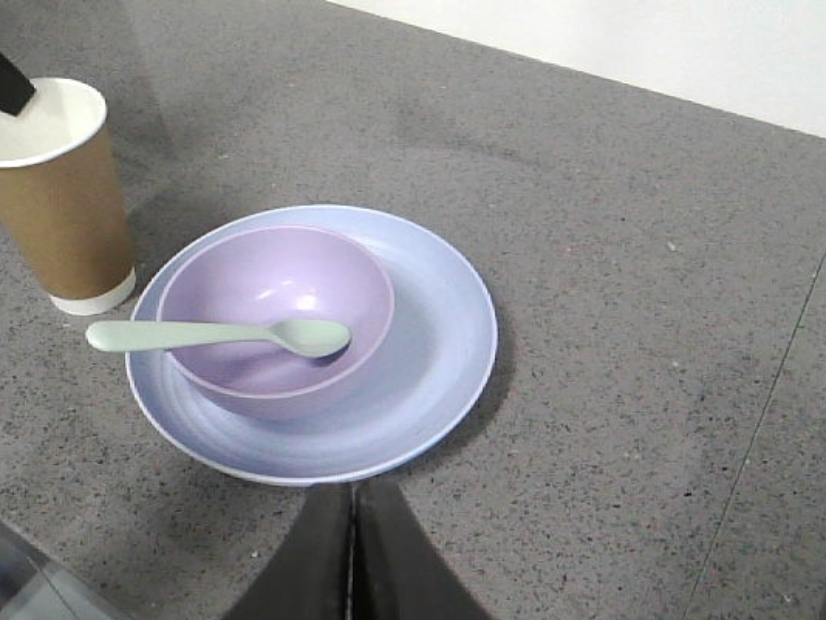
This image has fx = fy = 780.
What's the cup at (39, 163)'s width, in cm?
8 centimetres
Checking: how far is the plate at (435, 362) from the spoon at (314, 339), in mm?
72 millimetres
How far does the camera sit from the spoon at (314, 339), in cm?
45 centimetres
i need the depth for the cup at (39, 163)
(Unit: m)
0.40 metres
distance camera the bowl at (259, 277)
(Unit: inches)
19 inches
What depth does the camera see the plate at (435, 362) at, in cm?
46 centimetres
